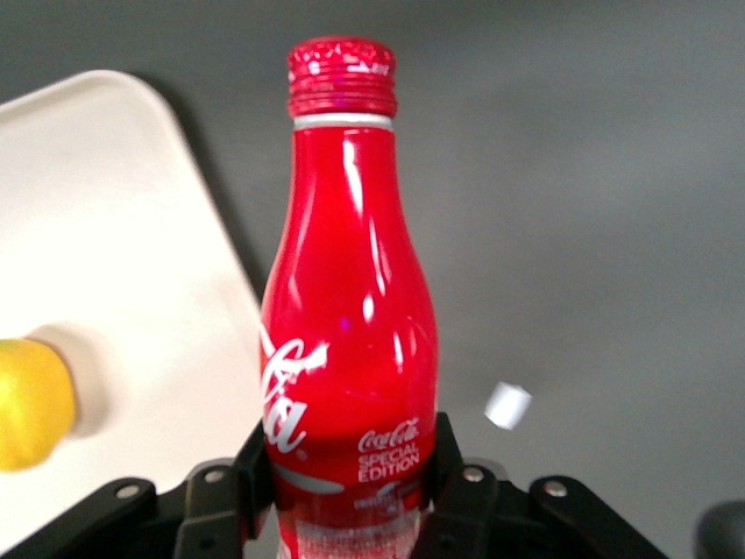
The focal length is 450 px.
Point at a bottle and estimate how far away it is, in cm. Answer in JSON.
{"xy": [347, 315], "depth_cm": 10.3}
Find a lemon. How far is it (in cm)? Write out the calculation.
Position in the image: (37, 396)
Edge pixels: (37, 341), (37, 462)
Size in pixels = 462 − 341 = 121 px
Actual size ≈ 7.2 cm
Depth = focal length × actual size / size in pixels = 450 × 7.2 / 121 = 26.8 cm
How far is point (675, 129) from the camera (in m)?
0.266
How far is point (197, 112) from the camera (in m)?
0.254
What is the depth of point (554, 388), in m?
0.309
